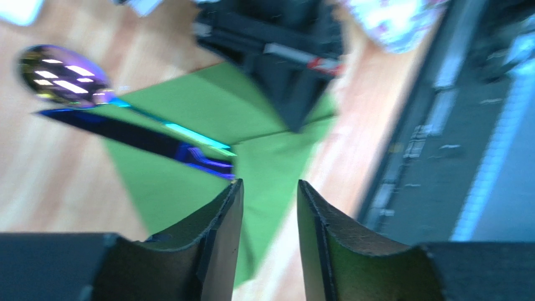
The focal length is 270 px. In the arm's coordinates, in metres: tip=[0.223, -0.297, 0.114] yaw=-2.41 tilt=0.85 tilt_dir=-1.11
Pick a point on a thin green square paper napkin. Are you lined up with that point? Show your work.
Thin green square paper napkin: at (210, 100)
Spot straight below the gripper: (236, 165)
Offset right in the image: about -0.024 m
Offset up in the image: about 0.059 m
Image right, in the arm's axes = (cos(yaw), sin(yaw)) = (cos(-2.41), sin(-2.41)) = (-0.744, -0.668)
Image up, in the arm's axes = (-sin(yaw), cos(yaw)) = (0.668, -0.744)
Move = offset right * image right + offset up * image up = -0.024 * (-0.744, -0.668) + 0.059 * (0.668, -0.744) = (0.057, -0.028) m
Target = tip + move = (0.223, -0.297) + (0.057, -0.028) = (0.280, -0.325) m
Length of the move = sqrt(0.057^2 + (-0.028)^2) = 0.064 m
Lined up (within 0.02 m)? 0.064 >= 0.02, so no
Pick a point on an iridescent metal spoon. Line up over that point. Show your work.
Iridescent metal spoon: at (65, 78)
Spot straight below the gripper: (236, 165)
Offset right in the image: about -0.126 m
Offset up in the image: about 0.068 m
Image right, in the arm's axes = (cos(yaw), sin(yaw)) = (cos(-2.41), sin(-2.41)) = (-0.744, -0.668)
Image up, in the arm's axes = (-sin(yaw), cos(yaw)) = (0.668, -0.744)
Move = offset right * image right + offset up * image up = -0.126 * (-0.744, -0.668) + 0.068 * (0.668, -0.744) = (0.139, 0.034) m
Target = tip + move = (0.223, -0.297) + (0.139, 0.034) = (0.362, -0.263) m
Length of the move = sqrt(0.139^2 + 0.034^2) = 0.143 m
Lined up already (within 0.02 m)? 0.143 >= 0.02, so no
